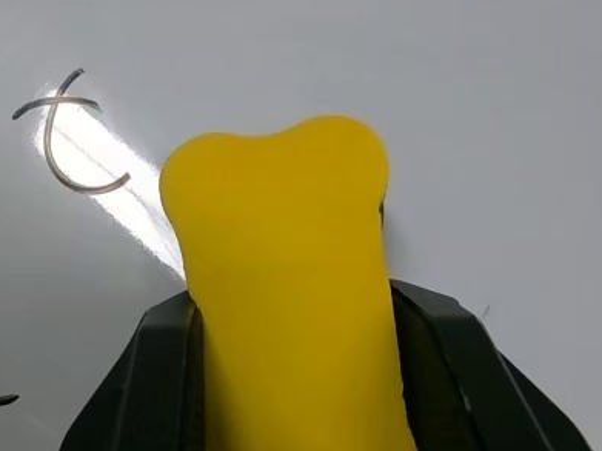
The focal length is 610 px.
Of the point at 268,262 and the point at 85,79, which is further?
the point at 85,79

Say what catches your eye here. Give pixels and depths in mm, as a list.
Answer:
- yellow eraser [297, 348]: 82 mm
- faint remnant [50, 143]: 123 mm

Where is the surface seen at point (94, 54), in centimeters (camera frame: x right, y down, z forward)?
(-4.4, -3.7, 12.8)

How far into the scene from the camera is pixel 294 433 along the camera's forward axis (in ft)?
0.258

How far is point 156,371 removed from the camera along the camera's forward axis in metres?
0.070

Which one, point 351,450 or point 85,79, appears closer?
point 351,450

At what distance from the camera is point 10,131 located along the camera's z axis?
0.122 metres

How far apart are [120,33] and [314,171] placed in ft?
0.210

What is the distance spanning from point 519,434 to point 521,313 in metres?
0.058

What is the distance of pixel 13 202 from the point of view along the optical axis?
0.118 m

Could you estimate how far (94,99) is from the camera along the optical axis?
0.126 m

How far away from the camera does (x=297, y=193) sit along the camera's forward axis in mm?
93

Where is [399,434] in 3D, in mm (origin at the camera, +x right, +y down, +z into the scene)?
(13, 27, 80)

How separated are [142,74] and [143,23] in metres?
0.012

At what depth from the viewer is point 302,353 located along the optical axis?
8.2 centimetres

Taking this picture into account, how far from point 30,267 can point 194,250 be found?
4.7 centimetres

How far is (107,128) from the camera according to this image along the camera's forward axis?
12.5 cm
